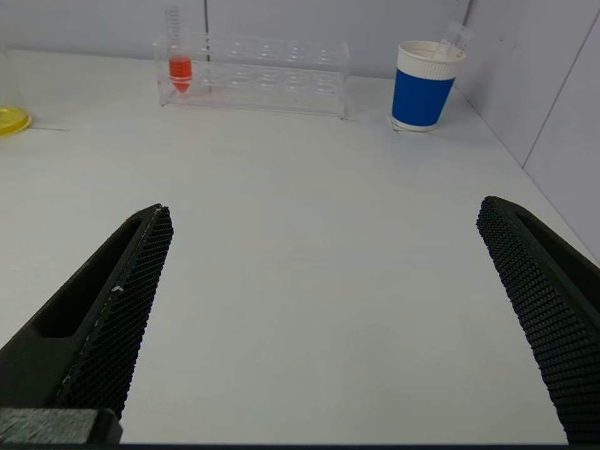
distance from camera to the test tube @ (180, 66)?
Around 50.1 centimetres.
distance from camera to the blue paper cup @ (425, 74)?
Around 45.7 centimetres.
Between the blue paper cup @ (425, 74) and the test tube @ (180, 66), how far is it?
Roughly 29.2 centimetres.
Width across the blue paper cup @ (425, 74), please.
Just about 6.2 centimetres.
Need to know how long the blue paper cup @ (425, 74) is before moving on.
I'd say 11.0 centimetres.
